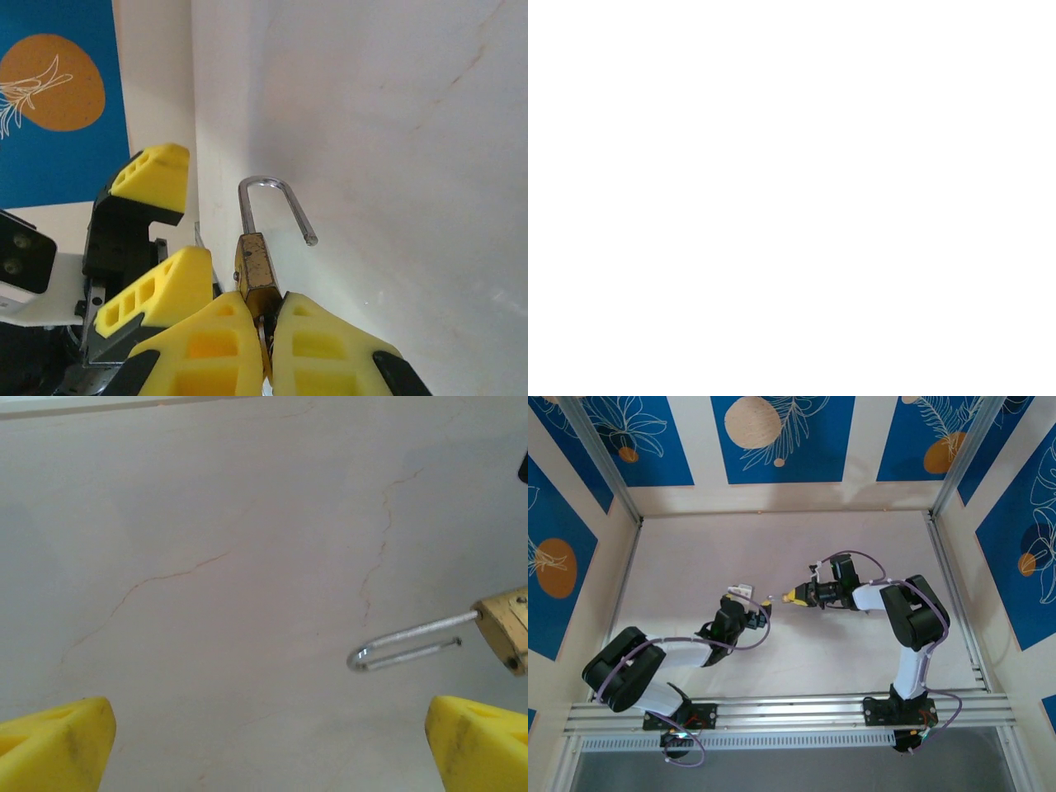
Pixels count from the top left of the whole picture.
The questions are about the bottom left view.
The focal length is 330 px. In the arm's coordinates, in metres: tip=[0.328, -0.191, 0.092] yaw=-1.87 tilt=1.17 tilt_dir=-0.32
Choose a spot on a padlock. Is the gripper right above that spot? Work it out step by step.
Padlock: at (504, 628)
Spot straight below the gripper: (260, 775)
Offset right in the image ≈ 0.086 m
Offset up in the image ≈ 0.033 m
Image right, in the arm's axes = (cos(yaw), sin(yaw)) = (cos(-1.87), sin(-1.87)) = (-0.295, -0.956)
Image up, in the arm's axes = (-sin(yaw), cos(yaw)) = (0.956, -0.295)
Move = offset right × image right + offset up × image up = 0.086 × (-0.295, -0.956) + 0.033 × (0.956, -0.295) = (0.006, -0.092) m
Goal = tip + move = (0.328, -0.191) + (0.006, -0.092) = (0.334, -0.283) m
Length of the move = √(0.006² + (-0.092)²) = 0.092 m
Lined up (within 0.02 m)? 0.092 ≥ 0.02, so no
